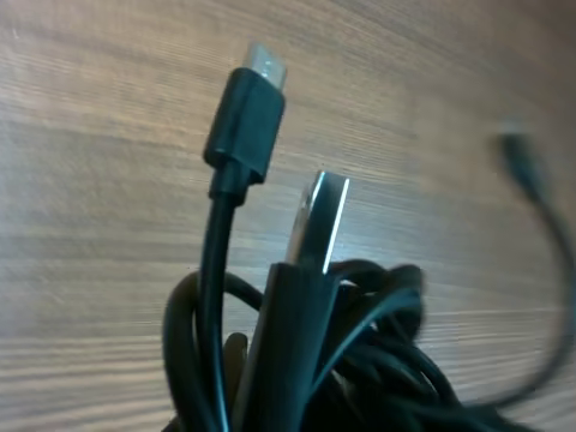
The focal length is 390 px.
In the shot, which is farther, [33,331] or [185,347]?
[33,331]

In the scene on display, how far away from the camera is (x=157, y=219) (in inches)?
9.92

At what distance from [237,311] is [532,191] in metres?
0.421

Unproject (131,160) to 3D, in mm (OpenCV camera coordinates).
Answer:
(-101, -36, 245)

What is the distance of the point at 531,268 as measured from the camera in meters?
0.491

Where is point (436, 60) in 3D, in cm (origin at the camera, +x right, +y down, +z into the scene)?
(15.5, -16.3, 41.5)

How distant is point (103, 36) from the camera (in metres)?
0.240

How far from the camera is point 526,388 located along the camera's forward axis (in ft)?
1.552

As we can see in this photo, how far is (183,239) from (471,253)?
31.7 cm

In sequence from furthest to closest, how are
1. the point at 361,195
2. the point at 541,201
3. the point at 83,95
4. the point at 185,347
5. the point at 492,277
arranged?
1. the point at 541,201
2. the point at 492,277
3. the point at 361,195
4. the point at 83,95
5. the point at 185,347

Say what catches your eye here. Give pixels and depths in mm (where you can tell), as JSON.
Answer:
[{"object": "smaller plug", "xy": [249, 111], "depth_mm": 95}, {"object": "USB plug", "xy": [317, 217]}]

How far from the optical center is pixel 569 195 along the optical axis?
0.553 metres

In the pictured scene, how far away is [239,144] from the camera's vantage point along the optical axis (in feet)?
0.303

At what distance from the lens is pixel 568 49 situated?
57.5 cm

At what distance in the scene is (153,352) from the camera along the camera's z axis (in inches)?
9.67

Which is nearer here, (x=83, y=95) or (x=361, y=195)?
(x=83, y=95)

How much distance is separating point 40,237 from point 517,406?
0.522 meters
